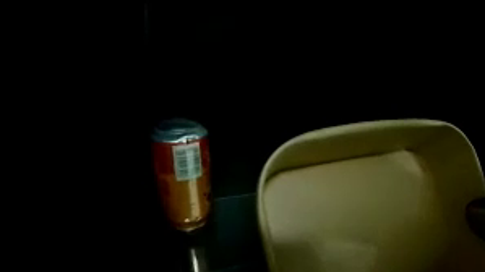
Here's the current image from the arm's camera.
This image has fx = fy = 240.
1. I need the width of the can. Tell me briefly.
Approximately 52 millimetres.
